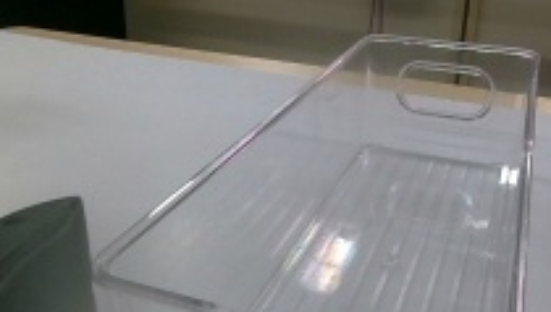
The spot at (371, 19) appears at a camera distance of 1543 mm.
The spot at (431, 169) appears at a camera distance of 338 mm.
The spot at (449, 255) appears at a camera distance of 261 mm.
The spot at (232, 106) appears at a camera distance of 438 mm.
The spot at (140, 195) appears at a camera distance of 317 mm.
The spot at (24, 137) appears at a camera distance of 391 mm.
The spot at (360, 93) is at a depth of 339 mm.
